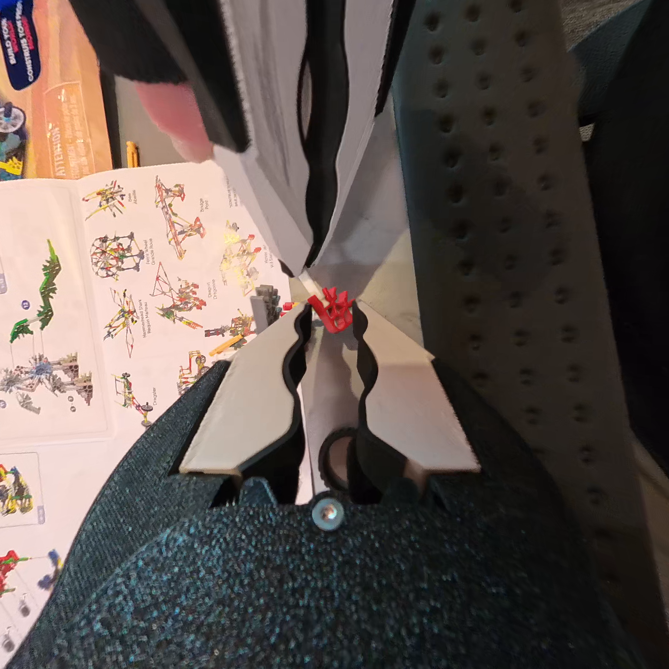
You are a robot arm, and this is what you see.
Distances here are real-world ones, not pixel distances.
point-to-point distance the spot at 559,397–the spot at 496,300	62mm
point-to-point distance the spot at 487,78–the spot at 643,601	292mm
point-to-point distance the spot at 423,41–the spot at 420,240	120mm
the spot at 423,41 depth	170mm
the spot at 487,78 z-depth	164mm
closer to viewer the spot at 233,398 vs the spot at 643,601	the spot at 233,398
